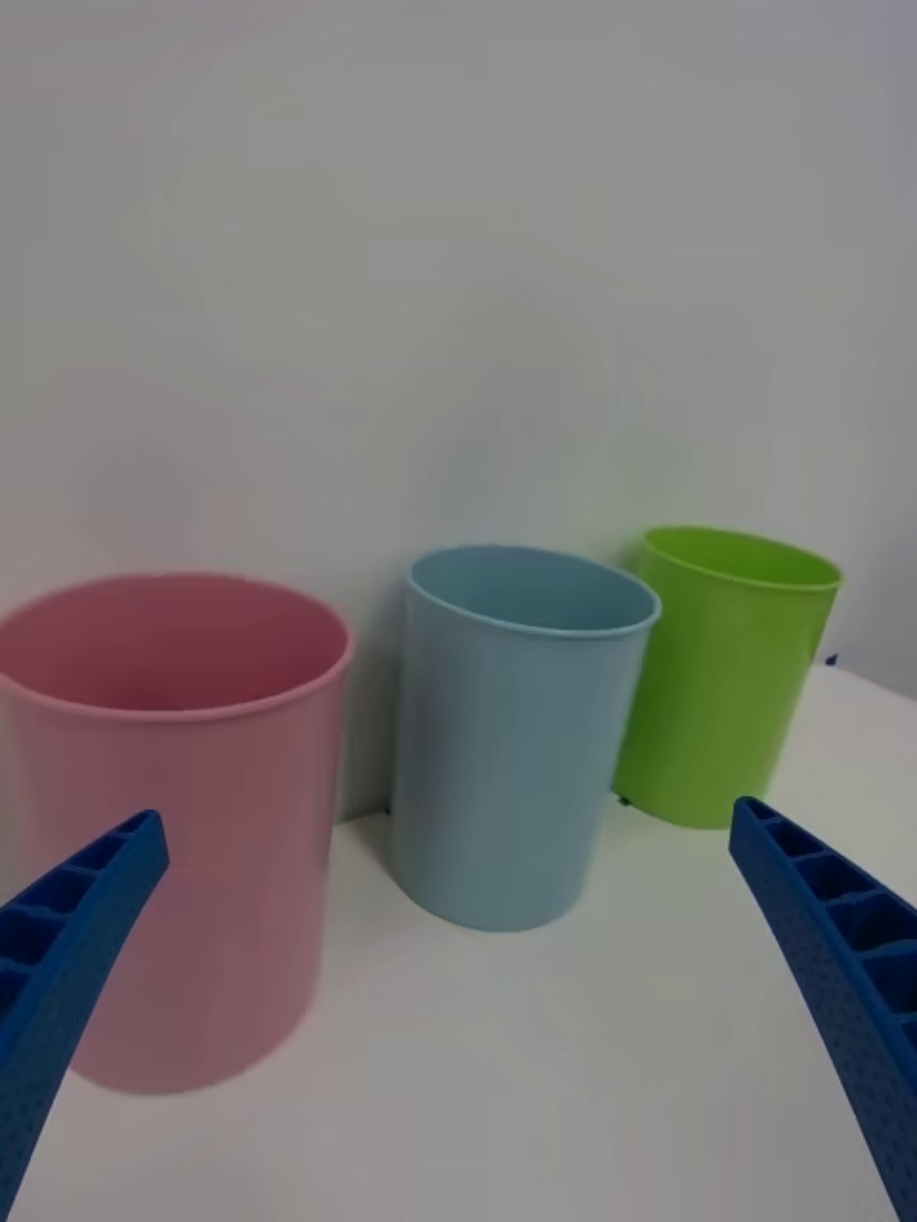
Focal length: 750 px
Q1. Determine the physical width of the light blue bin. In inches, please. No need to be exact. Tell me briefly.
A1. The estimated width of the light blue bin is 6 inches.

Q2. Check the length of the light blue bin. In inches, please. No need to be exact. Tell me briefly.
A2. At its longest, the light blue bin measures roughly 11 inches.

